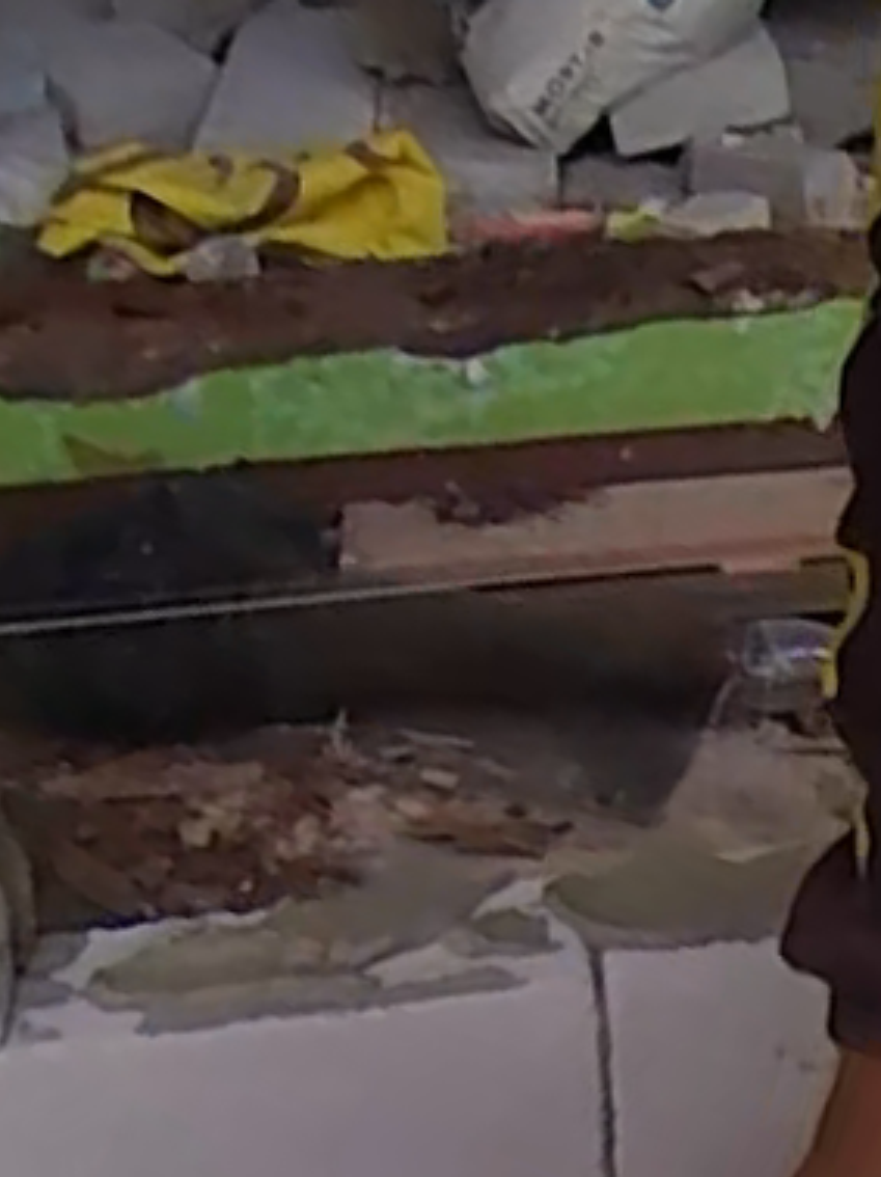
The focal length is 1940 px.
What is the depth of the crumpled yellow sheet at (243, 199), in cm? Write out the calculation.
Opposite edges: (40, 217), (448, 192)
True size: about 36.9 cm
Apparent size = sqrt((448 - 40)^2 + (217 - 192)^2) = 409 px
Depth = focal length * true size / apparent size = 1940 * 36.9 / 409 = 175.0 cm
